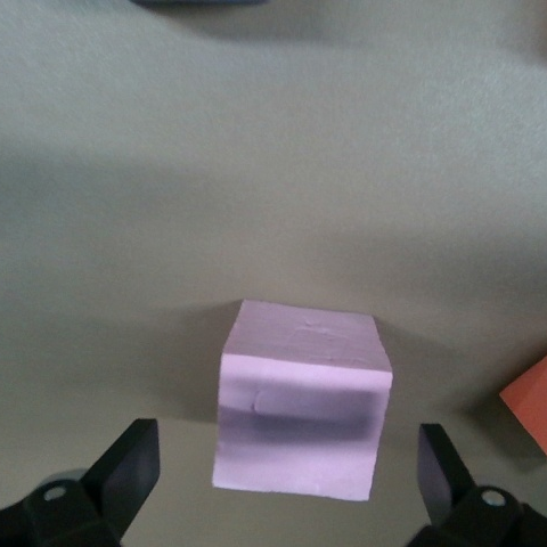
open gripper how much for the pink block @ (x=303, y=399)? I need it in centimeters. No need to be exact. Something like 6 cm.
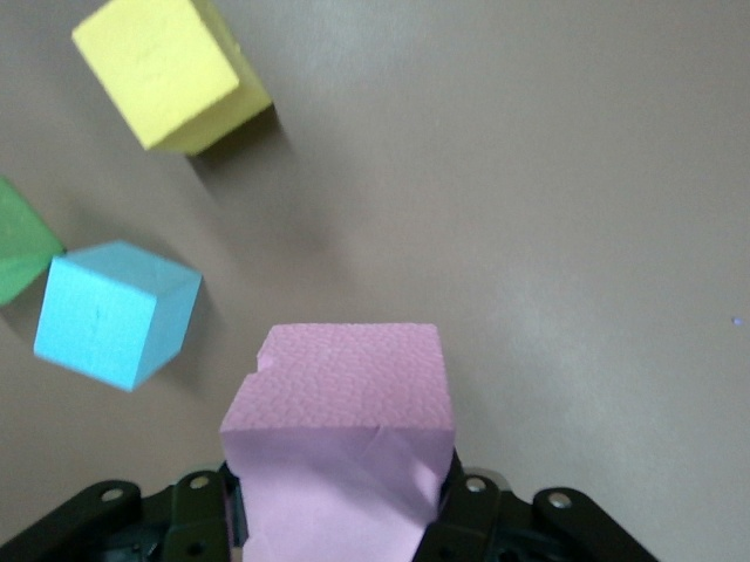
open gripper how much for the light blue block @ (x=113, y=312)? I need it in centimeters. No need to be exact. Something like 8 cm.
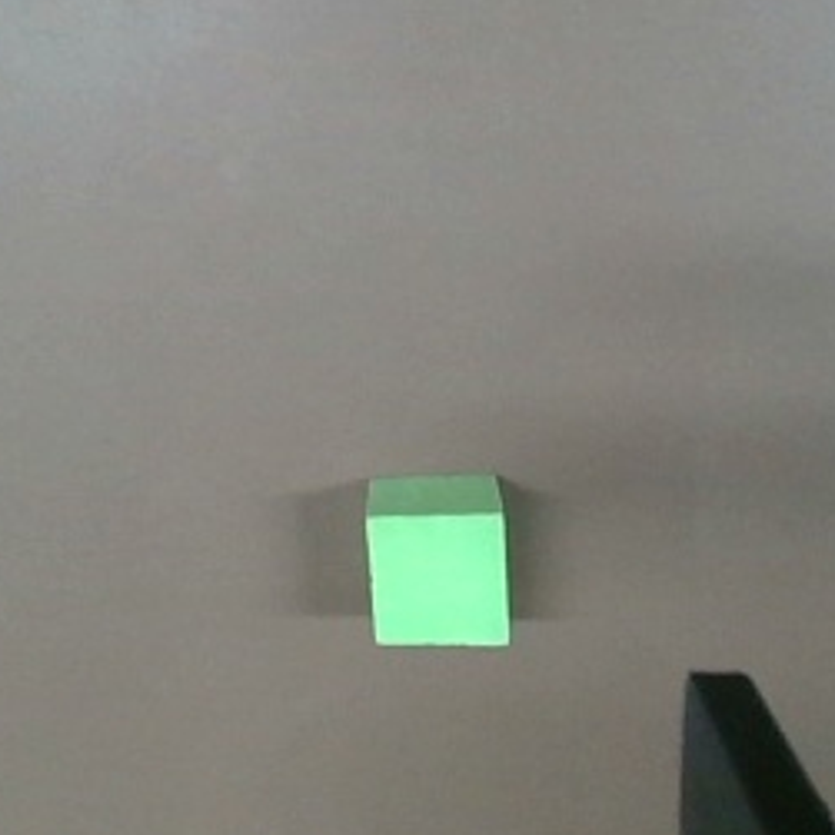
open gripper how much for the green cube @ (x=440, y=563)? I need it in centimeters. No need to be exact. Something like 6 cm.
